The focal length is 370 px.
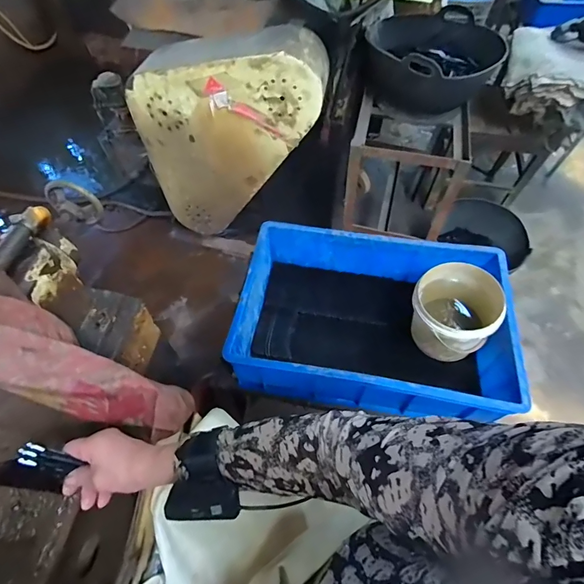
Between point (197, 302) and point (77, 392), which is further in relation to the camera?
point (197, 302)

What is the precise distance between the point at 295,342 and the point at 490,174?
1.91m

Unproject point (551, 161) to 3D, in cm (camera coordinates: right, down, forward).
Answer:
(140.1, -70.6, 199.8)

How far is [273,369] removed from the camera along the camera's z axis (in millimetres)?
658

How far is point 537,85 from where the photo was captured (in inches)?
51.64

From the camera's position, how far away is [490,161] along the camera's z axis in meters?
2.08

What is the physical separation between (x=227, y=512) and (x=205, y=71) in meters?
1.03

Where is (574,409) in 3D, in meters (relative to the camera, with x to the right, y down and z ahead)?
(1.071, 0.446, 1.393)

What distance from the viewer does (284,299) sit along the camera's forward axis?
2.887 ft

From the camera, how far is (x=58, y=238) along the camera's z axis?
0.69 meters

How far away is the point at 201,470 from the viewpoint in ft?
1.30

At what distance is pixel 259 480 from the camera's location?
0.37 m

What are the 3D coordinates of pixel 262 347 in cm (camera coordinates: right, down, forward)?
(-6.5, 12.2, 79.9)

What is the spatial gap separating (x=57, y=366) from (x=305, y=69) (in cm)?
86.6

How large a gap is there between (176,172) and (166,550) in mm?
1181

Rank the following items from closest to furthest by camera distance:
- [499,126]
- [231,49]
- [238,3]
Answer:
[231,49] → [238,3] → [499,126]

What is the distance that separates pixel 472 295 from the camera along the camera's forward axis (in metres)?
0.77

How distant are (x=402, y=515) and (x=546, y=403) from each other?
146.7cm

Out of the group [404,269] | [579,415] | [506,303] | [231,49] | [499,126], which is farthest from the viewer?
[499,126]

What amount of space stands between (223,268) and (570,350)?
5.144ft

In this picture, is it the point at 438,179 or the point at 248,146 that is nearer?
the point at 248,146

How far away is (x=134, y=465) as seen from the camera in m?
0.41
